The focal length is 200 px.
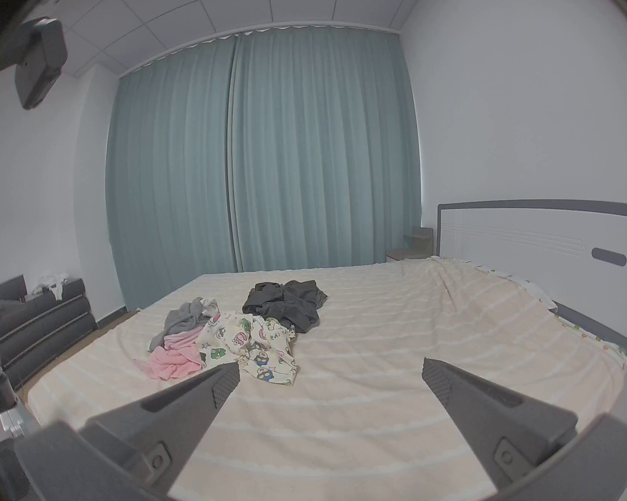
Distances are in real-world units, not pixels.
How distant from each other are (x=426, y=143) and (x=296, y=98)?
1.222m

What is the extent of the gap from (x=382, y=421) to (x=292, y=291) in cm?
57.6

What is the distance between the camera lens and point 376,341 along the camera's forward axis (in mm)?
521

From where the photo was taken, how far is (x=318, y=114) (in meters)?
1.556

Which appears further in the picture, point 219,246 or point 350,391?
point 219,246

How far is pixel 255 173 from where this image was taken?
1607 millimetres

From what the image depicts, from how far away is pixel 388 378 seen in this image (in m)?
0.365

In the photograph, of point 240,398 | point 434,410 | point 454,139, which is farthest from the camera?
point 454,139

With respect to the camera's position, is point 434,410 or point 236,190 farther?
point 236,190

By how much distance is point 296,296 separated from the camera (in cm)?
74.0

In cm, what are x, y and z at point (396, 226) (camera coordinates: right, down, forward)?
(79.4, -23.7, 179.0)

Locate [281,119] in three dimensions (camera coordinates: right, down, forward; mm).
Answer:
(-291, -1150, 1556)

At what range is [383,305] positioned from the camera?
0.753 metres

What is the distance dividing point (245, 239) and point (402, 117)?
1.862 meters

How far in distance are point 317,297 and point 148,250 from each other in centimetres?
192.6

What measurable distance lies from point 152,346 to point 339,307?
0.710 meters

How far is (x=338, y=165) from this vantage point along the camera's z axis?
1619mm

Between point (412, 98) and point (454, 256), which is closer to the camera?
point (454, 256)

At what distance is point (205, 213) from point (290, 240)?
804 millimetres

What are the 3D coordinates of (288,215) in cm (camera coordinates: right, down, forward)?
(-20.9, -30.3, 166.7)

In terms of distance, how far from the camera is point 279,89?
4.956 feet

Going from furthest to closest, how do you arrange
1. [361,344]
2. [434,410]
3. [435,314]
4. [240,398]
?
[435,314], [361,344], [240,398], [434,410]

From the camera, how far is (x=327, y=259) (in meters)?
1.725
